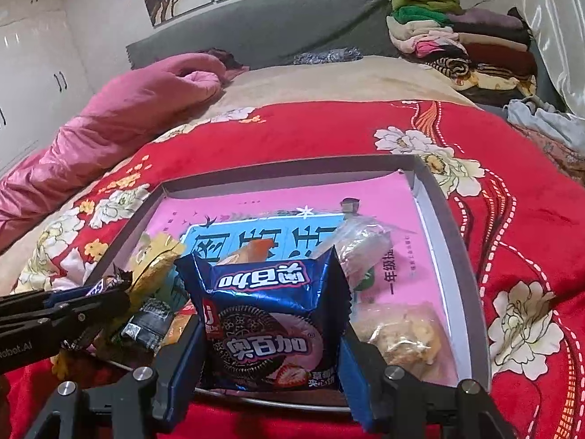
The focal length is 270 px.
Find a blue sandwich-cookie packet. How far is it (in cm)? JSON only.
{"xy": [276, 320], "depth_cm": 9.3}
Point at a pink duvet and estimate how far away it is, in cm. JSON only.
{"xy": [133, 109], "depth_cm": 61.9}
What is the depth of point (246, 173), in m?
0.29
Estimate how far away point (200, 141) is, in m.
0.47
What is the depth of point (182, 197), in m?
0.32
